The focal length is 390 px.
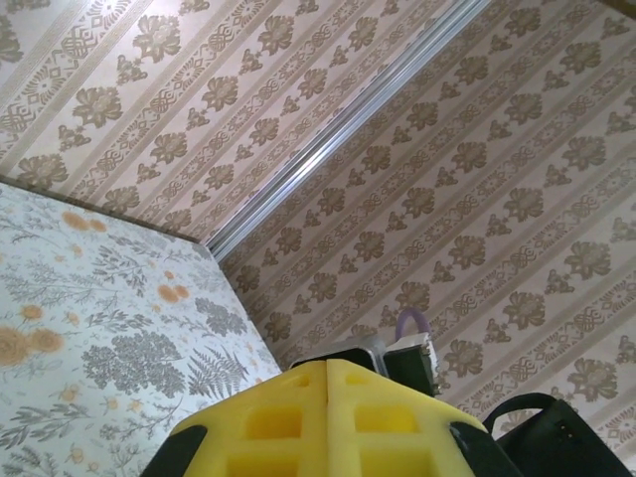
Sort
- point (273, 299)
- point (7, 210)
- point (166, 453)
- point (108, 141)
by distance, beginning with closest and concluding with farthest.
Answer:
point (166, 453) < point (7, 210) < point (108, 141) < point (273, 299)

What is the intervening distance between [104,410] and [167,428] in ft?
0.258

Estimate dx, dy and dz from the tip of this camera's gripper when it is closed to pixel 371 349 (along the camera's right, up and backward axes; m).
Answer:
(0.020, -0.014, -0.075)

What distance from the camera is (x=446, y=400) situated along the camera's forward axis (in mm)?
691

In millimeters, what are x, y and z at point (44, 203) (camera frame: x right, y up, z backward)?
(-414, 54, -573)

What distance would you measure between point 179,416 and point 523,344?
0.560 meters

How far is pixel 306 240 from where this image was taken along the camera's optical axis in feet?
2.902

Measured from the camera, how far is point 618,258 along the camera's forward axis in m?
0.637

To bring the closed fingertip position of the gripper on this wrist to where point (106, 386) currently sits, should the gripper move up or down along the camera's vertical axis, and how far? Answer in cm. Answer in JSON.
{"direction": "down", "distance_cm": 13.3}

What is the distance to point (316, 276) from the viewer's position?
2.802ft

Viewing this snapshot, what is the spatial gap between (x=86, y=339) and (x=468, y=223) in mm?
653

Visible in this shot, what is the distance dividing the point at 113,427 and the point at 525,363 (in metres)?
0.622

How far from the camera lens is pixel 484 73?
2.639 feet

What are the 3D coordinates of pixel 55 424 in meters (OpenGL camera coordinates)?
(-0.251, -0.175, -0.362)

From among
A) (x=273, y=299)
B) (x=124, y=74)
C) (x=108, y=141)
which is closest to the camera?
(x=124, y=74)

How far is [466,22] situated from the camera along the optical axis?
84.6 centimetres

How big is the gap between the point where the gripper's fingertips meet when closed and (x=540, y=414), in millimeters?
185

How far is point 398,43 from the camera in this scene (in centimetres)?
82.8

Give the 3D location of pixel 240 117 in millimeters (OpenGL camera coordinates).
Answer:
(-153, 231, -736)

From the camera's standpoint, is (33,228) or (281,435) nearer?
(281,435)

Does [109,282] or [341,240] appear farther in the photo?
[341,240]

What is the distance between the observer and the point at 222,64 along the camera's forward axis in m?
0.632

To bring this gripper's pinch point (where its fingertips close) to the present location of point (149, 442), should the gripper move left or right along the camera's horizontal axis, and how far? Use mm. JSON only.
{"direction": "left", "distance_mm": 193}

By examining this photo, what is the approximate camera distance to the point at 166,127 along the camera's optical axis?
65.9 centimetres

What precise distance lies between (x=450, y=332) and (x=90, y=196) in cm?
68.9

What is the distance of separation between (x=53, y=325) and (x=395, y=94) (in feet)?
2.541

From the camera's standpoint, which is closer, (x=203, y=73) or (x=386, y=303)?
(x=203, y=73)
